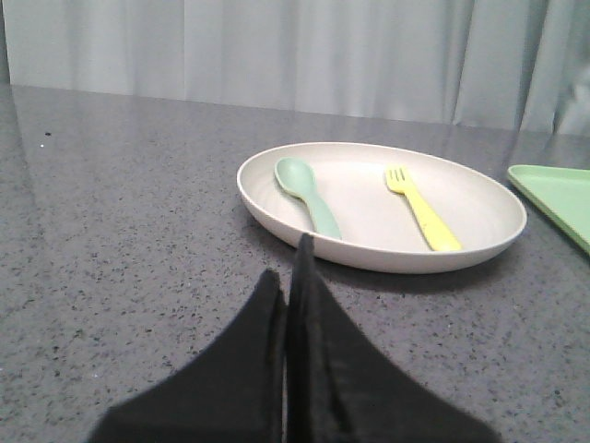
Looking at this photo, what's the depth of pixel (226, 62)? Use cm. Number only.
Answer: 71.5
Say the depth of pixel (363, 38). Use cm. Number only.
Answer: 69.5
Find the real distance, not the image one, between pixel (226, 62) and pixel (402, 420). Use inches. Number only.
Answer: 28.0
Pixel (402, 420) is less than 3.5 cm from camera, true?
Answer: no
